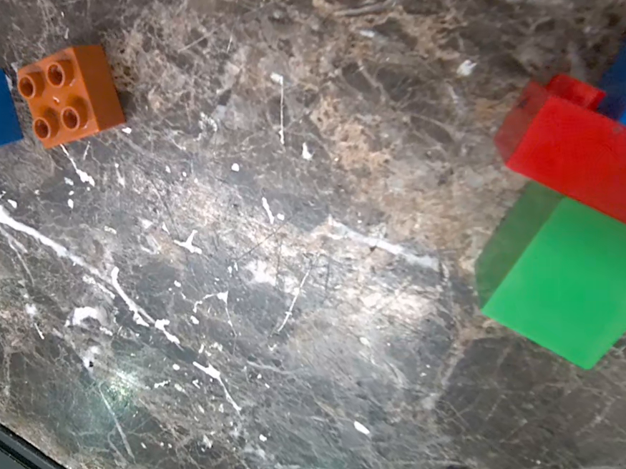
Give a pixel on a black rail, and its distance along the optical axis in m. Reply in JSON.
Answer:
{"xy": [7, 465], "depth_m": 0.305}

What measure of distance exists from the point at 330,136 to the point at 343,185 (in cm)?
1.8

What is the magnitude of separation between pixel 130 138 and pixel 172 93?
29mm

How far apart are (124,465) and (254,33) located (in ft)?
0.788

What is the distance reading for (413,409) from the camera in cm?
21.3

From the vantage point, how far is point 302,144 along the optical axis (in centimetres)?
18.3

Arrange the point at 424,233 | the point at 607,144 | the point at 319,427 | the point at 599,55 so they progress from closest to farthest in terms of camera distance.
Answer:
1. the point at 607,144
2. the point at 599,55
3. the point at 424,233
4. the point at 319,427

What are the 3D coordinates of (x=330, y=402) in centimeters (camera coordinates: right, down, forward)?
(0.5, 7.0, 22.1)

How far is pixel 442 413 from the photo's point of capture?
0.210m

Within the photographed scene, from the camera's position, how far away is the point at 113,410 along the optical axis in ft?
0.850

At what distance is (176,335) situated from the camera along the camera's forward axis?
229 mm

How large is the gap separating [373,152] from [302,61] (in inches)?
1.55

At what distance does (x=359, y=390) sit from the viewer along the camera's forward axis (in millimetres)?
215

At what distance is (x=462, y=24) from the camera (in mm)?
159

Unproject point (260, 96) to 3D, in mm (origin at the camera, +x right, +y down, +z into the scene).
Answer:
(-21, -48, 179)

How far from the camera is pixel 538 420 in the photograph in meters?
0.202

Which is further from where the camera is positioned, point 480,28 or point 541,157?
point 480,28

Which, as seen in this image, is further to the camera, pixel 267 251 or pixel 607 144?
pixel 267 251
